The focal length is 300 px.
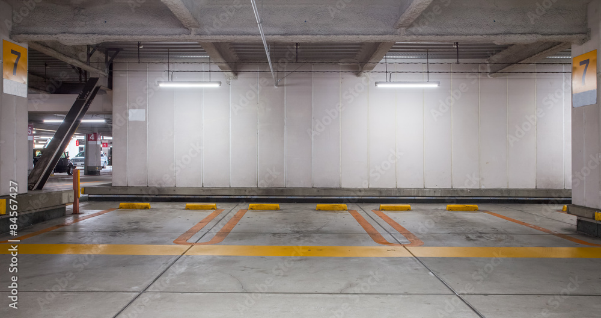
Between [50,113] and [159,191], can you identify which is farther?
[50,113]

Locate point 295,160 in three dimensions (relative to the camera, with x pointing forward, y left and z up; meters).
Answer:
(10.64, 0.16, -0.05)

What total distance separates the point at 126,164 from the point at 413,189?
33.4 feet

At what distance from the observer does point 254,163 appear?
10.7 metres

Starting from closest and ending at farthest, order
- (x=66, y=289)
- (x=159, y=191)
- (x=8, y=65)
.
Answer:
(x=66, y=289)
(x=8, y=65)
(x=159, y=191)

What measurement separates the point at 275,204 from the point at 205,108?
4.40 m

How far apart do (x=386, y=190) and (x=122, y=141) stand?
948 centimetres

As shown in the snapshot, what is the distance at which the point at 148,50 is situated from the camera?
10.2 metres

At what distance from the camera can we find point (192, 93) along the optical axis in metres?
10.8

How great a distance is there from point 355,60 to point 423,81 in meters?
2.46

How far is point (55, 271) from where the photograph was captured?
12.7 ft

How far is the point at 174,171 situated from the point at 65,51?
15.2 feet

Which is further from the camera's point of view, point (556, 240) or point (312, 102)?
point (312, 102)

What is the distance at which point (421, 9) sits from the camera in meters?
5.48

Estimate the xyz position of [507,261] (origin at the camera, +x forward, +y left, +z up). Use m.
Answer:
(4.44, -3.03, -1.49)

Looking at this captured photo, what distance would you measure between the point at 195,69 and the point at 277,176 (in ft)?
15.8

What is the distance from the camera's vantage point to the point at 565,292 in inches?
132

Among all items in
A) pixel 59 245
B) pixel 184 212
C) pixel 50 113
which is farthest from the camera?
pixel 50 113

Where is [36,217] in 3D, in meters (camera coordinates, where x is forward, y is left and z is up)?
(6.94, 6.04, -1.33)

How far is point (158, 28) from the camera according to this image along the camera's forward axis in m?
6.29

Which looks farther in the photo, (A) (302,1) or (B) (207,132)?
(B) (207,132)

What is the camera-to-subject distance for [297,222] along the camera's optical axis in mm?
7234

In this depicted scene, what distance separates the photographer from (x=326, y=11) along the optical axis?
6.30 meters
